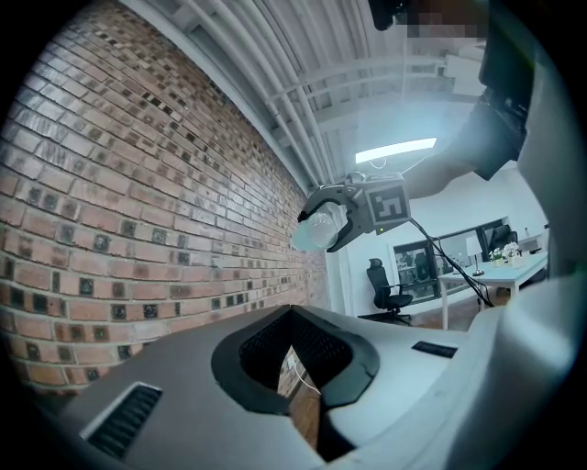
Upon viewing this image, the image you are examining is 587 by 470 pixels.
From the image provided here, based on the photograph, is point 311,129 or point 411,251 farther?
point 411,251

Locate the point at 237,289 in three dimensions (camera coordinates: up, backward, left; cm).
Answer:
(-27.6, -62.5, 27.6)

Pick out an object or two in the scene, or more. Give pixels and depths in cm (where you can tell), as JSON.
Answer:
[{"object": "office chair", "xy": [386, 286], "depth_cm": 193.3}, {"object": "desk", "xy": [500, 273]}]

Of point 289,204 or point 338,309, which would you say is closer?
point 289,204

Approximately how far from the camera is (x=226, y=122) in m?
0.73

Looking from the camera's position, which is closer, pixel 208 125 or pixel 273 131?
pixel 208 125

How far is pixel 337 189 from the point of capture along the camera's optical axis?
232mm

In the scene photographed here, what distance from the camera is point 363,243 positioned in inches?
100.05

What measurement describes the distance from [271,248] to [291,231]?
0.45 meters

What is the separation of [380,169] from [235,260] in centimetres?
278.6

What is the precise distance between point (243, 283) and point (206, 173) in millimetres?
580

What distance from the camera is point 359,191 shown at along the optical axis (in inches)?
7.89

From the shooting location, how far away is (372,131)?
5.573 feet

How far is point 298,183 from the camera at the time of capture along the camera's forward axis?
2042 mm

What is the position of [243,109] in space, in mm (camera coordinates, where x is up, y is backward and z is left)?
(1077, -925, 433)

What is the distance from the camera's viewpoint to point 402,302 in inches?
65.20

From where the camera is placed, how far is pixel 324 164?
1922mm

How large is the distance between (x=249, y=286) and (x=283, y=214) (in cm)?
79.2
